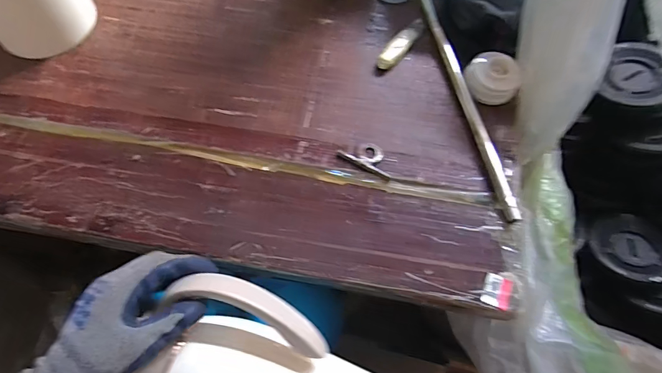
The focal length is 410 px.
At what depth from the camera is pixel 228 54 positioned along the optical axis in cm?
55.2

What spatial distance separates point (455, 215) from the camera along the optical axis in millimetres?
493

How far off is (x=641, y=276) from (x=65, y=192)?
2.706 ft

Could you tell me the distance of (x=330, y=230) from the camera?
0.468 m

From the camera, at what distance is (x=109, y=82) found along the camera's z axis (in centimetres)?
51.6

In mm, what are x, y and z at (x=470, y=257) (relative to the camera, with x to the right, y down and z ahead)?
(157, 81, 474)

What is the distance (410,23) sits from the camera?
0.600 metres

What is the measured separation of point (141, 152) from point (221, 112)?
0.111 meters

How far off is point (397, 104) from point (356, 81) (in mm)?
66

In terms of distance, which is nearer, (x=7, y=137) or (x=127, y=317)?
(x=127, y=317)

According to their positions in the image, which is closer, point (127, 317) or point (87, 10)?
point (127, 317)

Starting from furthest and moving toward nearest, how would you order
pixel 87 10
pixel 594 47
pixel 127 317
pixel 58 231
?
pixel 87 10, pixel 594 47, pixel 58 231, pixel 127 317

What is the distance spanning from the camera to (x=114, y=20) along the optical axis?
558mm

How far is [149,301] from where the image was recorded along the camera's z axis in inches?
12.50

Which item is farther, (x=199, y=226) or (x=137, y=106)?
(x=137, y=106)

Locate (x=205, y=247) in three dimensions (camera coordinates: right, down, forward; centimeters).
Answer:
(-14.2, 6.9, 44.5)

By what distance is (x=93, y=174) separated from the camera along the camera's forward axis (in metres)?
0.463

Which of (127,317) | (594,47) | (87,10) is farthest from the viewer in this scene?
(87,10)

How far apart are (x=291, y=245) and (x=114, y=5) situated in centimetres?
43.8

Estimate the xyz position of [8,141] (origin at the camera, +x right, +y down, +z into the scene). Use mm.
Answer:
(-387, -54, 459)

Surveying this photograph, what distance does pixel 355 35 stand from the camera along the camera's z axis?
58.5 cm

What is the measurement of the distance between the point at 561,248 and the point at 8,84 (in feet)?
2.399

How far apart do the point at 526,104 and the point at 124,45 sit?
1.792 feet
